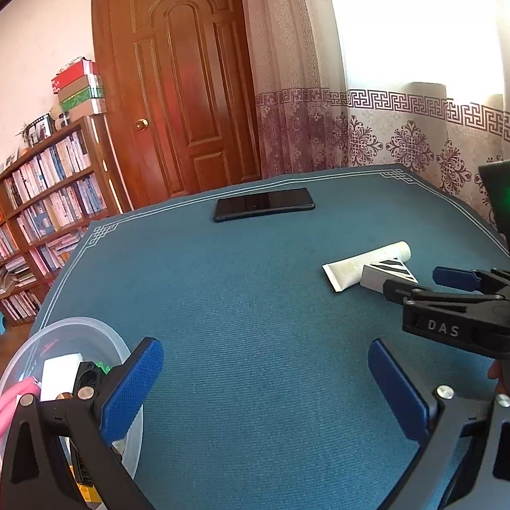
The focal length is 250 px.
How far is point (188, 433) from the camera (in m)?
0.152
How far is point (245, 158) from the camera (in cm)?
124.4
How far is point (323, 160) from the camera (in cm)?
75.8
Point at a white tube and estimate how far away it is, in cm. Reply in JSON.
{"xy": [345, 273], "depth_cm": 24.7}
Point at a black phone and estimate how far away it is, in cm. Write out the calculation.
Location: (284, 201)
Opposite edges: (215, 210), (311, 197)
Size in the image = √((311 - 215)² + (210 - 197)²) = 97 px
Actual size ≈ 16.5 cm
Depth = focal length × actual size / size in the image = 250 × 16.5 / 97 = 42.5 cm
